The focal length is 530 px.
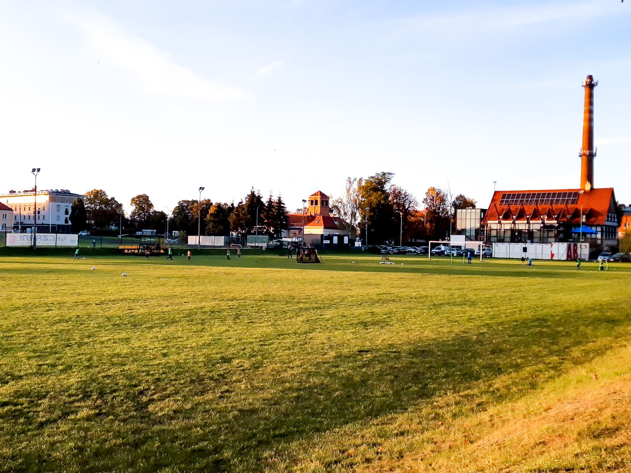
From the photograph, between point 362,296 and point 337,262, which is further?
point 337,262

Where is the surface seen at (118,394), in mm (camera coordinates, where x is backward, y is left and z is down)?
(-8195, 3055, 2451)

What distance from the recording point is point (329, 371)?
9.83 m

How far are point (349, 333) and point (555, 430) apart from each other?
7255 millimetres

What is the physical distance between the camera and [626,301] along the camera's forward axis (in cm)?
2077

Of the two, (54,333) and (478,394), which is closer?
(478,394)

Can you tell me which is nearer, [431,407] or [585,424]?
[585,424]

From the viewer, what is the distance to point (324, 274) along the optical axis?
33.1 m

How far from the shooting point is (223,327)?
13.5 m

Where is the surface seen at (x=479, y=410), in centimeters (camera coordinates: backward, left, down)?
(-804, -249, 264)

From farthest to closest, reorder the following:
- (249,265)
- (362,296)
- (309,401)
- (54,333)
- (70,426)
1. (249,265)
2. (362,296)
3. (54,333)
4. (309,401)
5. (70,426)

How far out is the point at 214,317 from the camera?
15070 millimetres

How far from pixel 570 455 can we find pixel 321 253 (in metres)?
69.5

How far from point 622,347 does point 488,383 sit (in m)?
5.16

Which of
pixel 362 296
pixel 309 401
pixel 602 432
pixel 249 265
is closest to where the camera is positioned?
pixel 602 432

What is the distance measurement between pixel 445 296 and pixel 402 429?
14.9 meters

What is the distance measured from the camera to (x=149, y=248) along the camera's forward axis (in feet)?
185

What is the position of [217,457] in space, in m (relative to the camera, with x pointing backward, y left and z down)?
(-6.25, 1.16, 2.60)

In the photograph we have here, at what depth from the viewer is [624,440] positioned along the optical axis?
5480mm

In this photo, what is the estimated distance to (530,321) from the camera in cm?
1557

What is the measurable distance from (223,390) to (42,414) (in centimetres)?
260

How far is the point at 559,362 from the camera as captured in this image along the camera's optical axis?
1120cm

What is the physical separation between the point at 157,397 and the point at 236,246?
68815 mm
